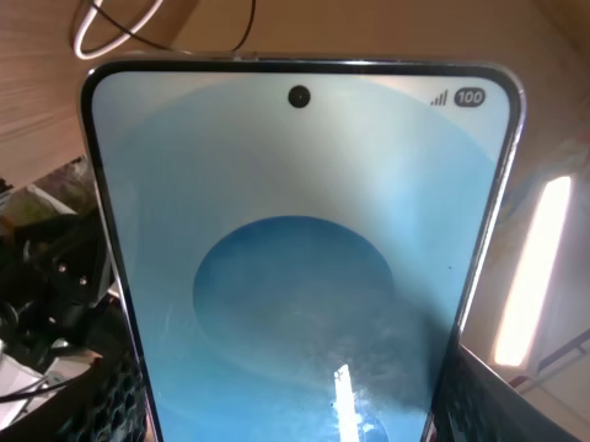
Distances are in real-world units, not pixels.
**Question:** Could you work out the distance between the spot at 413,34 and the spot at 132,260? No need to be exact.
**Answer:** 85cm

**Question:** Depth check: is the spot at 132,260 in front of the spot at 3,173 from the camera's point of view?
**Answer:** yes

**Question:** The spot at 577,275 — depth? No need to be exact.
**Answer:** 223cm

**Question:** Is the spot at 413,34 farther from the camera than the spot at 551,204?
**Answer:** no

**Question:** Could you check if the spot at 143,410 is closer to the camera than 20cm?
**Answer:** yes

